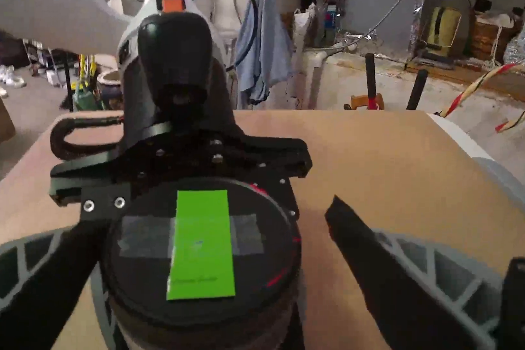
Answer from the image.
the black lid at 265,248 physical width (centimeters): 6.3
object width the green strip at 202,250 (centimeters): 1.8
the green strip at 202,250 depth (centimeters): 9.7
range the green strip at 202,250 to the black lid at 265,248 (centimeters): 2.0
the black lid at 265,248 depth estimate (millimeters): 98
